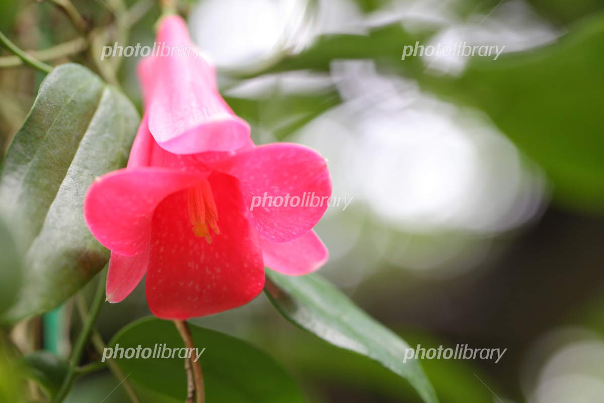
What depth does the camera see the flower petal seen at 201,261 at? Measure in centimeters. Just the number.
18.4
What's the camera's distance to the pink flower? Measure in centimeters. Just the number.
18.2
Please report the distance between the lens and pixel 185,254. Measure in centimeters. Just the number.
18.3
